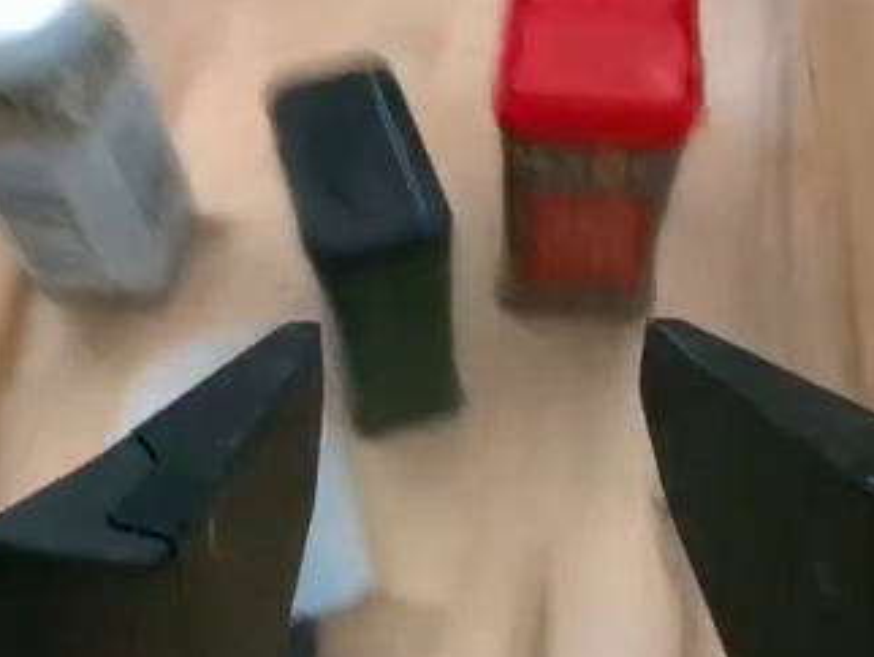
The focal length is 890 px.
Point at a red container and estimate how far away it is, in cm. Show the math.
Pixel: (598, 101)
Endpoints: (499, 130), (684, 135)
Size in pixels = sqrt((684 - 499)**2 + (135 - 130)**2) = 185 px
Actual size ~ 4.1 cm
Depth = focal length * actual size / size in pixels = 890 * 4.1 / 185 = 19.7 cm
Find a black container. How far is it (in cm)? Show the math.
Pixel: (362, 180)
Endpoints: (310, 262), (449, 223)
Size in pixels = sqrt((449 - 310)**2 + (262 - 223)**2) = 144 px
Actual size ~ 2.5 cm
Depth = focal length * actual size / size in pixels = 890 * 2.5 / 144 = 15.5 cm
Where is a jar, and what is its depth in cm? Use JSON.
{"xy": [17, 66], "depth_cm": 19.5}
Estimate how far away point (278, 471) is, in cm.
8.4
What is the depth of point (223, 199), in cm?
29.6
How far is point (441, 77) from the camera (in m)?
0.325
